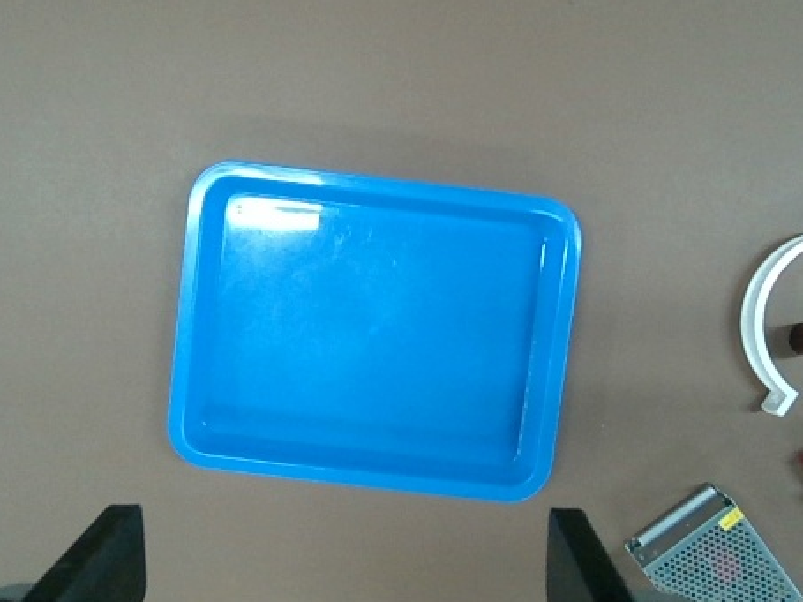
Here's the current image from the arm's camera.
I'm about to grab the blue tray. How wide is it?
About 33.1 centimetres.
